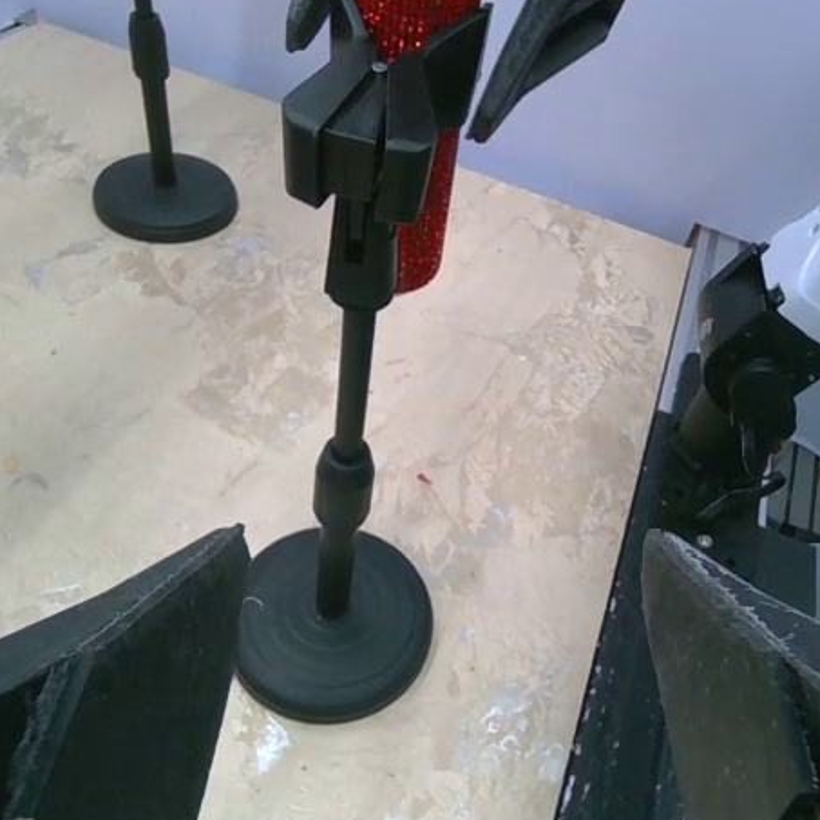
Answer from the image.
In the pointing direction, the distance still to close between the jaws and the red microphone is 13.1 centimetres.
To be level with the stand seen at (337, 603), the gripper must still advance 11.3 centimetres.
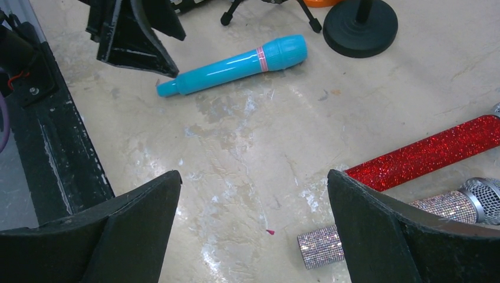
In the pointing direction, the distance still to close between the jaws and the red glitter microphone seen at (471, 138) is 12.0 centimetres.
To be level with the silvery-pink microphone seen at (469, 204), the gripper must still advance 5.2 centimetres.
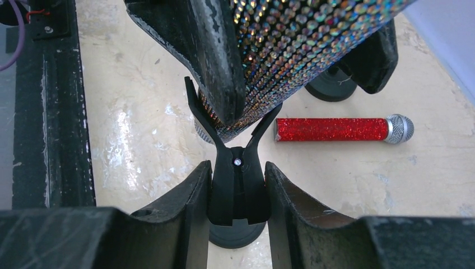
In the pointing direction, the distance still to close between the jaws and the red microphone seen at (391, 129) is 19.7 centimetres.
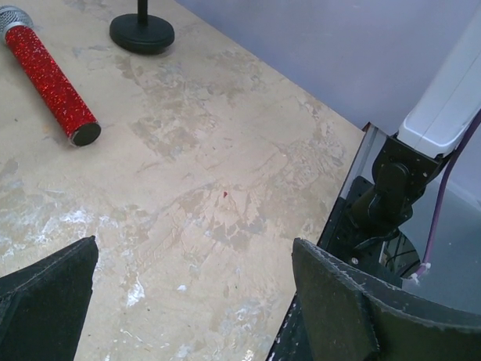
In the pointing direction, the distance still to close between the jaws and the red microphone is 36.5 centimetres.
